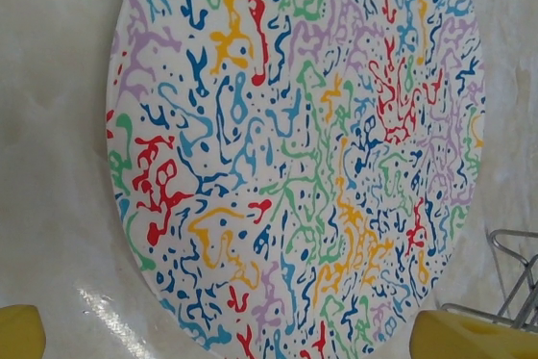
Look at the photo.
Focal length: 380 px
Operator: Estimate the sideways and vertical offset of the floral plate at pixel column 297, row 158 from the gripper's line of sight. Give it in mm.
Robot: right 33; up 6
